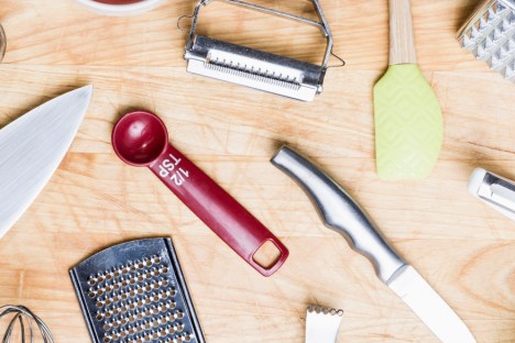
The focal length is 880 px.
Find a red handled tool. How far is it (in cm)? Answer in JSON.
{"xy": [194, 189], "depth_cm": 48.5}
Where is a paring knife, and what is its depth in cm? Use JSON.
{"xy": [381, 256], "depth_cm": 48.5}
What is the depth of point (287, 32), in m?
0.493
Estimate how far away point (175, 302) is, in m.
0.496
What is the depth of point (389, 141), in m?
0.486
